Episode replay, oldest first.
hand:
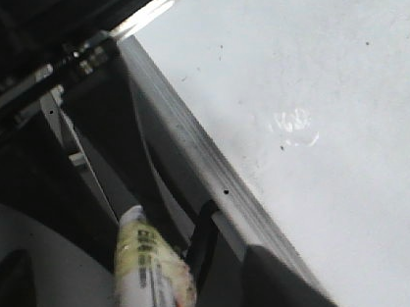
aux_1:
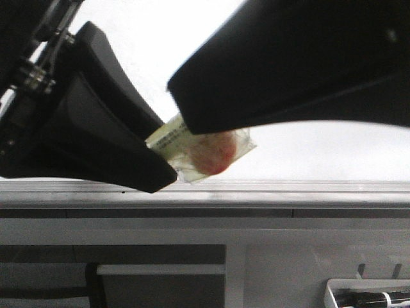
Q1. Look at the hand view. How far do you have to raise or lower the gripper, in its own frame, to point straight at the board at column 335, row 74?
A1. up by 20 mm

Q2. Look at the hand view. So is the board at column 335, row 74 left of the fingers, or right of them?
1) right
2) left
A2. 1

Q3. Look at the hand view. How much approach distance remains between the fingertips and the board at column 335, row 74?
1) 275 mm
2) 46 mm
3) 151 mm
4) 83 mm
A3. 3

